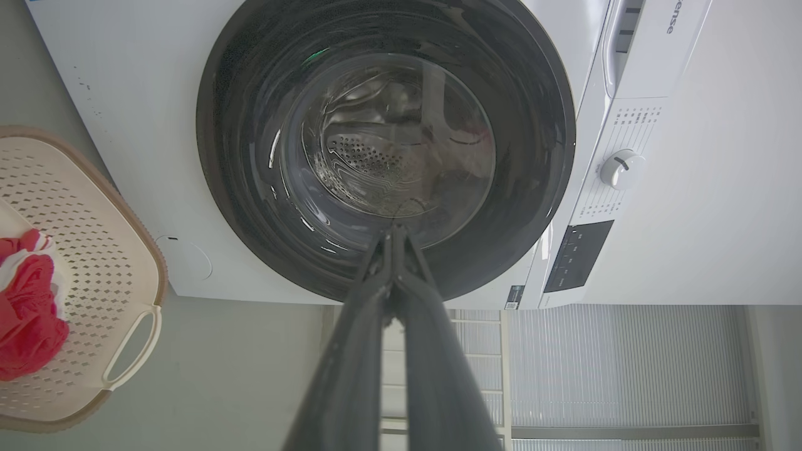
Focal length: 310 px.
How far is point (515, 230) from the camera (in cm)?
45.1
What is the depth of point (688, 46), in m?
0.362
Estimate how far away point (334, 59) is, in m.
0.385
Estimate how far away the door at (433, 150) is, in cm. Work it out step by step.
Physical size ≈ 48.8 cm
Endpoints: (198, 150), (572, 150)
Size in pixels = 572 − 198 = 374 px
Depth = focal length × physical size / size in pixels = 310 × 48.8 / 374 = 40.4 cm
